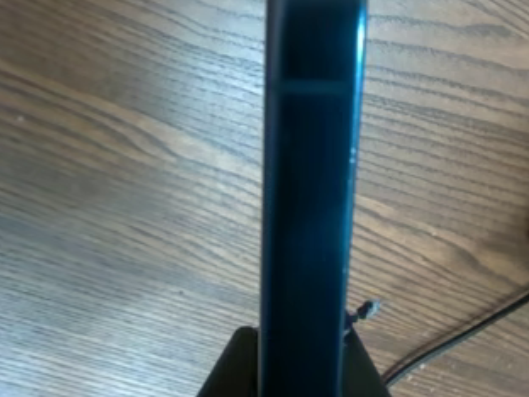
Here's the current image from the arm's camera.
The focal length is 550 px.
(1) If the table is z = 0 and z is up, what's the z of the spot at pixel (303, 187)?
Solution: Approx. 0.221 m.
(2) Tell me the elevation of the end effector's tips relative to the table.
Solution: Approx. 0.193 m.
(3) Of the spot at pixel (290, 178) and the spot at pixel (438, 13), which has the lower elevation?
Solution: The spot at pixel (438, 13).
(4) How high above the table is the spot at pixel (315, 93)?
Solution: Approx. 0.221 m.
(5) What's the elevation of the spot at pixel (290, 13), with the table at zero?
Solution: Approx. 0.220 m.
